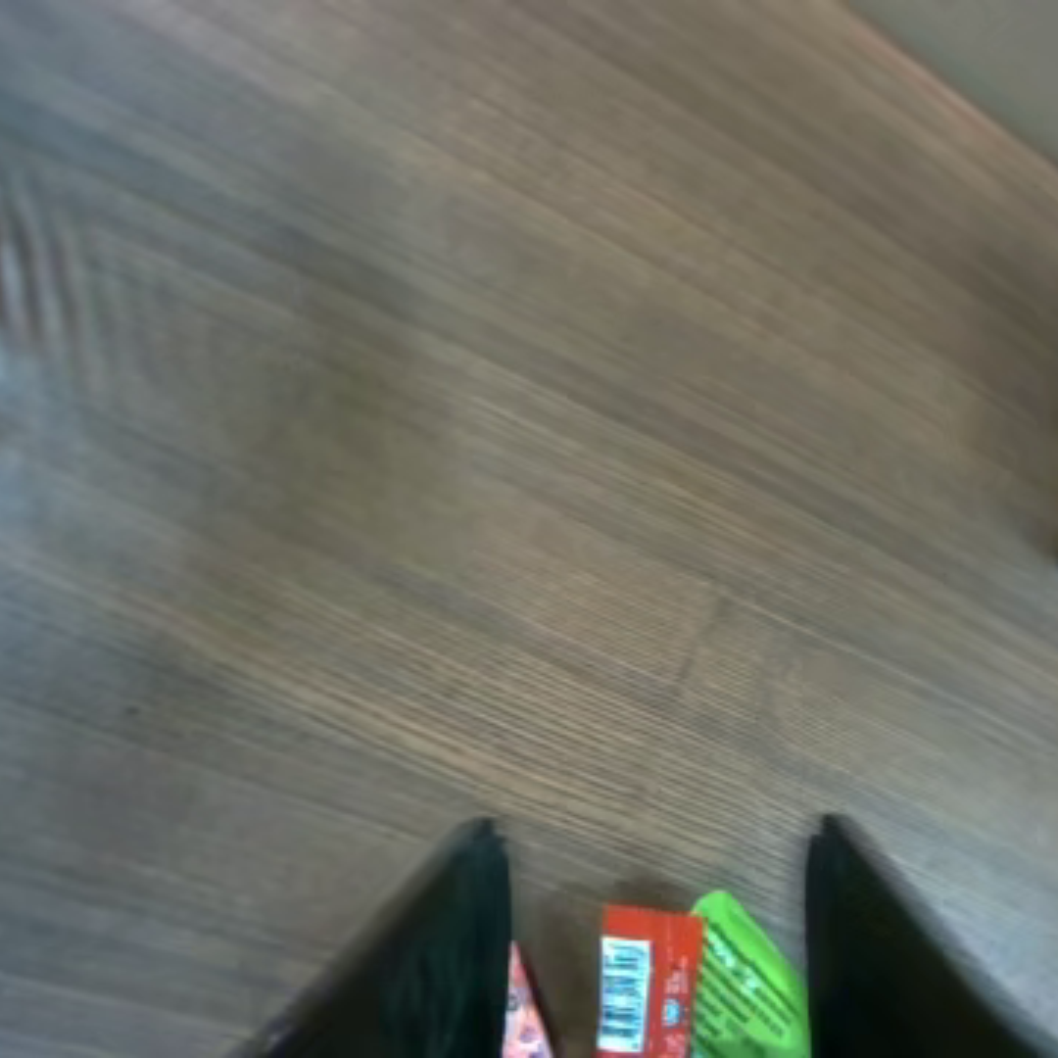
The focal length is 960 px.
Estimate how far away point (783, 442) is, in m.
0.39
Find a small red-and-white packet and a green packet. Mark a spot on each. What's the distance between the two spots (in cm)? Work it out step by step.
Small red-and-white packet: at (650, 938), depth ≈ 31.2 cm
Green packet: at (750, 994), depth ≈ 32.5 cm
Offset in the image plane ≈ 4.2 cm
Depth offset = 32.5 - 31.2 = 1.3 cm
Total distance = sqrt(offset in the image plane^2 + depth offset^2) = sqrt(4.2^2 + 1.3^2) = 4.4 cm
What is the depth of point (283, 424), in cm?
31.4
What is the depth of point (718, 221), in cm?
39.4
